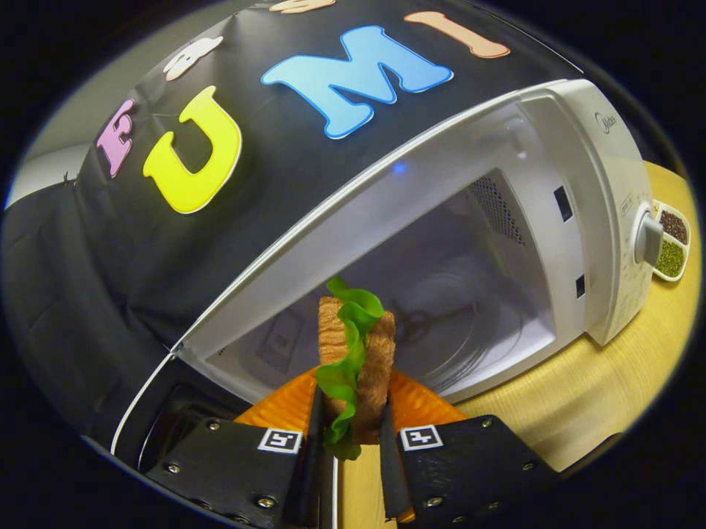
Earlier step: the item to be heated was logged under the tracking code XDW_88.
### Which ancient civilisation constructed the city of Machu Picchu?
Machu Picchu was constructed by the Inca civilisation.

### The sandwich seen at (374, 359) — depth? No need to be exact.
4 inches.

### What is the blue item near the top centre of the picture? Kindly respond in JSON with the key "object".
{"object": "letter M"}

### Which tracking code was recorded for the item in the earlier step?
XDW_88

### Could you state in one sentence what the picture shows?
The picture shows a gripper holding a sandwich in front of an open white microwave, with colourful letters on a black backdrop.

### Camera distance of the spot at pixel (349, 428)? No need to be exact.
4 inches.

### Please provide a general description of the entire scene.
A gripper with orange fingers and black-and-white markers holds a toy-like sandwich with a green leafy filling in front of an open white microwave. The microwave stands on a light wooden surface, with a divided dish of small dark and green items to its right. Behind it, colourful letters are attached to a black covering.

